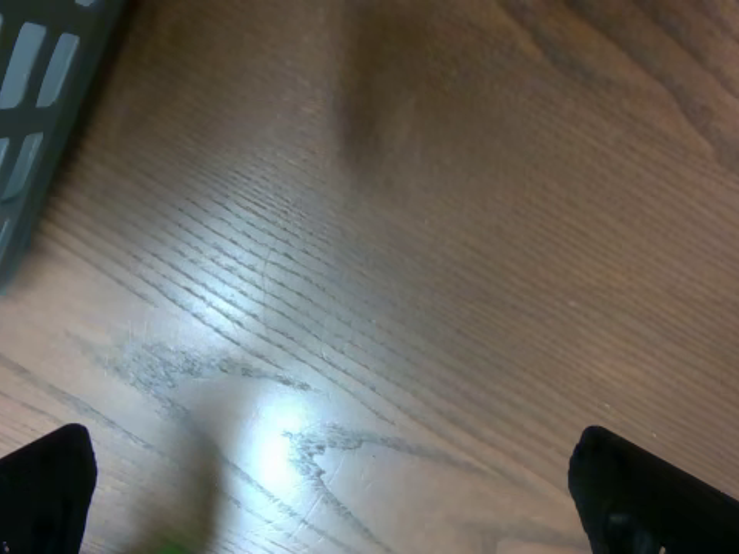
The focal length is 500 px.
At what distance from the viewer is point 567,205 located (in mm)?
231

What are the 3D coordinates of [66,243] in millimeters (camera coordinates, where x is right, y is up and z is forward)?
(-144, 16, 226)

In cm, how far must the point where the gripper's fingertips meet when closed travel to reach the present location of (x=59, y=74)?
15.2

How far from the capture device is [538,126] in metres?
0.220

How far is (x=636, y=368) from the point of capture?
255 millimetres

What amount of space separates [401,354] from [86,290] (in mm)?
157

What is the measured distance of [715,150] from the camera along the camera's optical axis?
0.741 ft

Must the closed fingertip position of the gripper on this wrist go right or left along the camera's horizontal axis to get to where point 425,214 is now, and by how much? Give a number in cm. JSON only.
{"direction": "right", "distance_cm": 3.3}

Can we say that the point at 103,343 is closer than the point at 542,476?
Yes

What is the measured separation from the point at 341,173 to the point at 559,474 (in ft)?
0.638

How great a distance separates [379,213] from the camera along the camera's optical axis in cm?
22.8

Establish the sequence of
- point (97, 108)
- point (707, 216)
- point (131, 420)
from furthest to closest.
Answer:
point (131, 420) → point (707, 216) → point (97, 108)

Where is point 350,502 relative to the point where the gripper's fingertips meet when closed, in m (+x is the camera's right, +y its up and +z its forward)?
(-0.002, -0.090, 0.178)

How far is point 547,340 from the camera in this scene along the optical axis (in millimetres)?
249

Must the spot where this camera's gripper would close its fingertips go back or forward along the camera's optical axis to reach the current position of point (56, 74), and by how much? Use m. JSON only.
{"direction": "forward", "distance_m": 0.060}

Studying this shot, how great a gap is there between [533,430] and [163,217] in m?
0.211

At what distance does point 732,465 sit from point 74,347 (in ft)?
1.130

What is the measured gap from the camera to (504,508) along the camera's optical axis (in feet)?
0.907

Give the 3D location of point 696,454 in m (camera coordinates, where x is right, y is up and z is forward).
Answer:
(0.169, -0.092, 0.270)

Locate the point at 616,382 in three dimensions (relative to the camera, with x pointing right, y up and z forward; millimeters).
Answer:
(122, -52, 257)

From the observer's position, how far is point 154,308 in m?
0.237

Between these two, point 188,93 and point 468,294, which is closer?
point 188,93

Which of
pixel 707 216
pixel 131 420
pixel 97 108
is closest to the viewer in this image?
pixel 97 108

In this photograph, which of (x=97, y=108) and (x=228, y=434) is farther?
(x=228, y=434)

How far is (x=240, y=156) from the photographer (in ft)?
0.716

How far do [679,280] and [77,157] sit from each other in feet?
0.927

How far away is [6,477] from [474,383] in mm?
214
